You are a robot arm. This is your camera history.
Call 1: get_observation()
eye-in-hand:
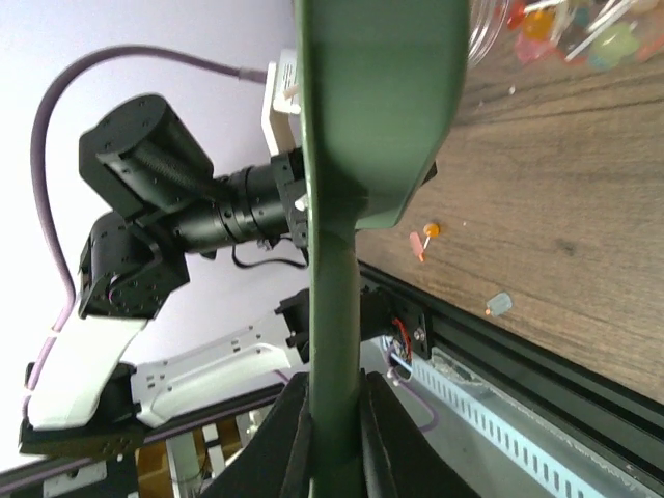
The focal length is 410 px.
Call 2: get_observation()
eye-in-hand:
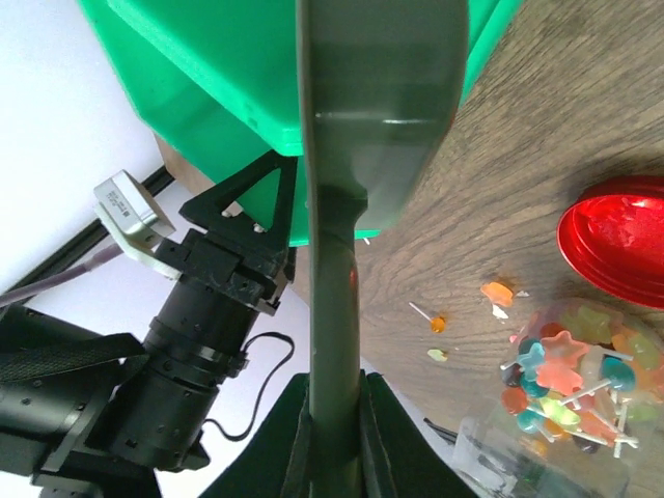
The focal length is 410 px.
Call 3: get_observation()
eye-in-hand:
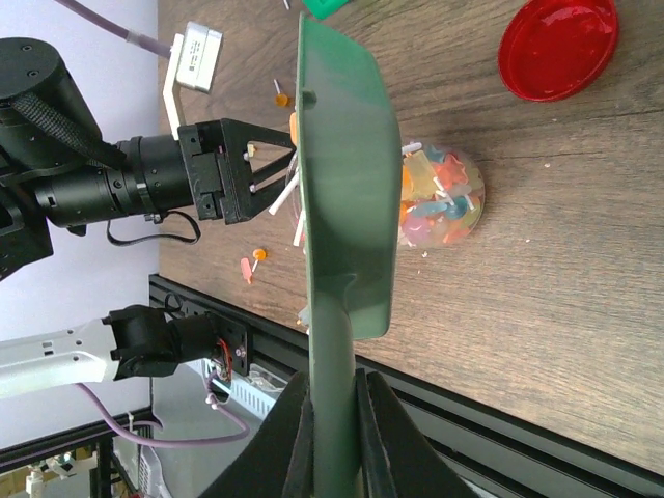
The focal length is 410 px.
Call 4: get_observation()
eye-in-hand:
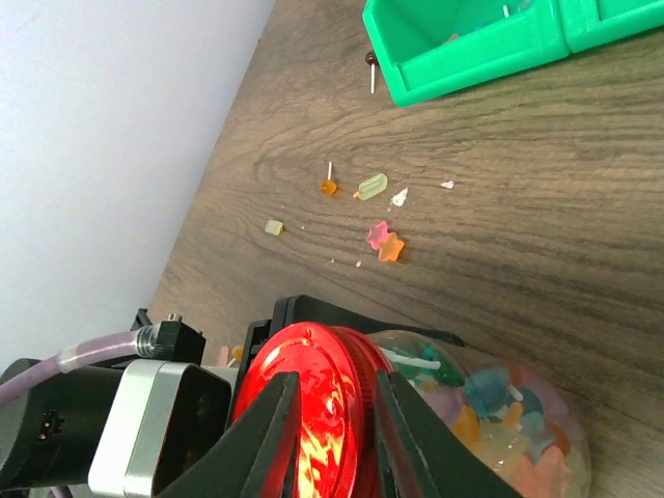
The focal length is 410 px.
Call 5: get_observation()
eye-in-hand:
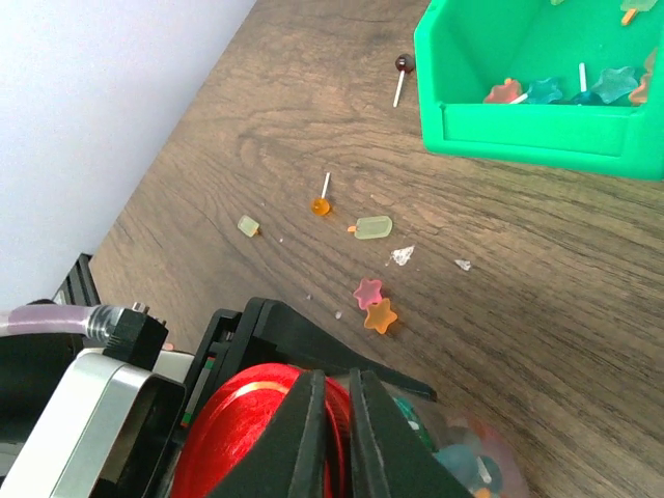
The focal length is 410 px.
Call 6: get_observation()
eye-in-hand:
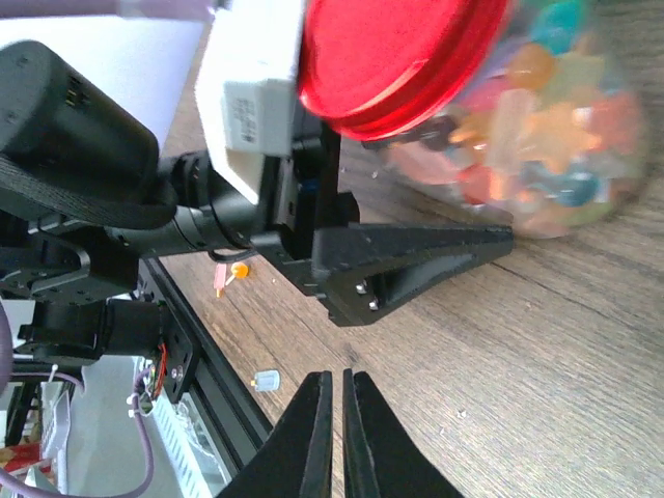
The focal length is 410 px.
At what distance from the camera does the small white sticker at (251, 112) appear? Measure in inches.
Maybe 5 inches.
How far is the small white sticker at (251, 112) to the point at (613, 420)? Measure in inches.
Around 7 inches.
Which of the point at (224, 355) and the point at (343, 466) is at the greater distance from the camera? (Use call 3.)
The point at (224, 355).
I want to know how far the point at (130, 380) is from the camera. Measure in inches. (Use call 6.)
Its depth is about 22 inches.
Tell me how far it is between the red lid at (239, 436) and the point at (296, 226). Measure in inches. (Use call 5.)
I get 10 inches.
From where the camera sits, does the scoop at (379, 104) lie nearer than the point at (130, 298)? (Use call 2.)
yep
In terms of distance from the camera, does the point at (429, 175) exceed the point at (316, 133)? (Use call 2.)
yep
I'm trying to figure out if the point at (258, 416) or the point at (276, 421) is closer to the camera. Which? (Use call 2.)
The point at (276, 421), it seems.
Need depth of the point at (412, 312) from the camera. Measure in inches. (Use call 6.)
Looks like 9 inches.
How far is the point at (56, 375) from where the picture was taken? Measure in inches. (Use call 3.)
17 inches, roughly.
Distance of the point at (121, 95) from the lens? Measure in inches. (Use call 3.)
Depth: 30 inches.
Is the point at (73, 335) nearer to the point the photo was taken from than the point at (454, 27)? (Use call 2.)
nope
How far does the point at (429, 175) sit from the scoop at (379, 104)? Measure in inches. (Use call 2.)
roughly 7 inches
